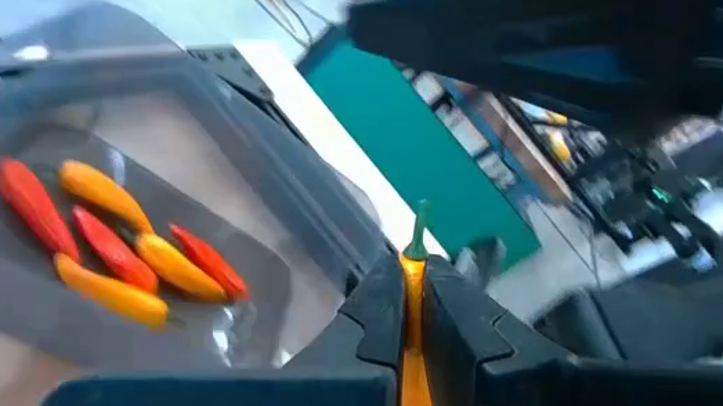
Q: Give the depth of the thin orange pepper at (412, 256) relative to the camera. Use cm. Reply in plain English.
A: Relative to the camera, the thin orange pepper at (412, 256) sits at a depth of 10.4 cm.
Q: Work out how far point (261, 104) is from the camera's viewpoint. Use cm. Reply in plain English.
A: Along the camera's viewing axis, point (261, 104) is 37.7 cm out.
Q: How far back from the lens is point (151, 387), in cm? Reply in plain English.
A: The distance from the camera to point (151, 387) is 3.5 cm.
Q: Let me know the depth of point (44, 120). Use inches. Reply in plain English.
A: The camera is separated from point (44, 120) by 9.8 in.
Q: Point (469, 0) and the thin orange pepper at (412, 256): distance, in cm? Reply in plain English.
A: The real-world distance between point (469, 0) and the thin orange pepper at (412, 256) is approximately 6.3 cm.
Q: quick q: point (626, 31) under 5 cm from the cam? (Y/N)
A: N
